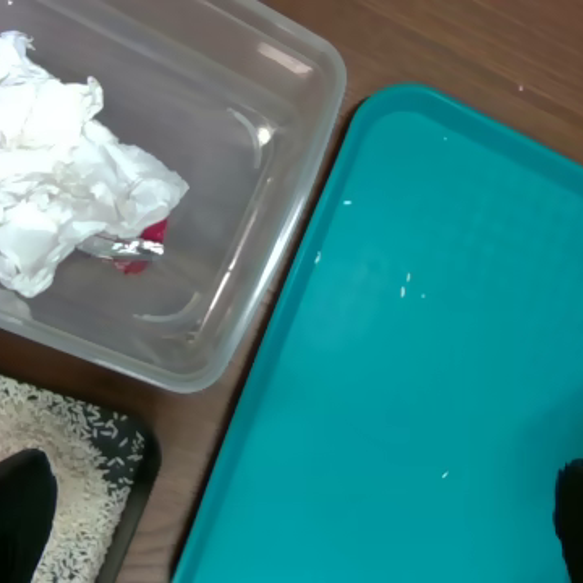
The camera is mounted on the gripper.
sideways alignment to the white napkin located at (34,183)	left by 14.2 centimeters
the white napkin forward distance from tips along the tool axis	19.8 centimeters
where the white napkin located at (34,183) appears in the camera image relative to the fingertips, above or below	above
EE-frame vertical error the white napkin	up by 0.4 centimeters
